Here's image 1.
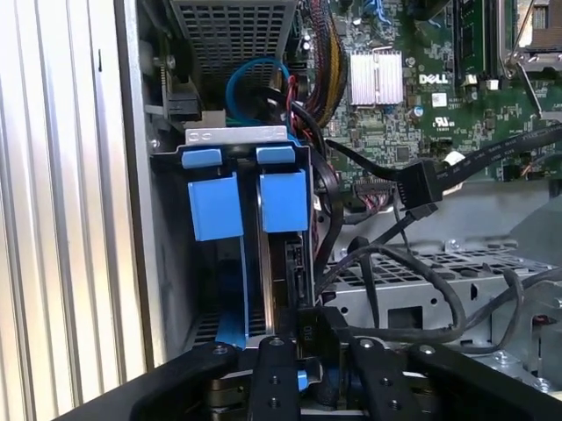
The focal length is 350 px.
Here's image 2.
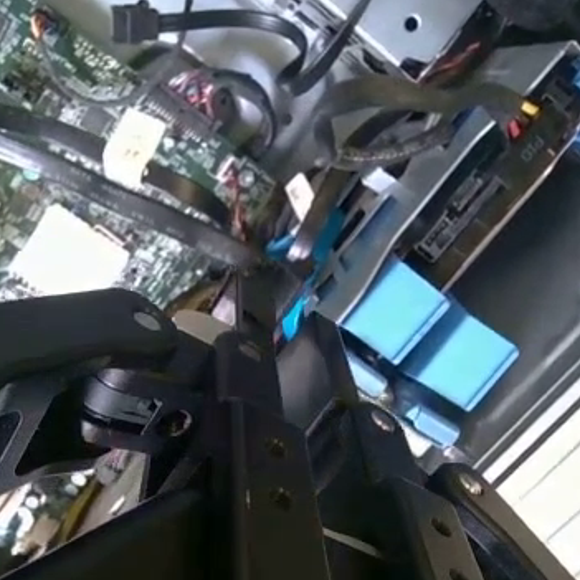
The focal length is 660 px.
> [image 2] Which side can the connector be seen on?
left
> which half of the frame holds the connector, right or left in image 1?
right
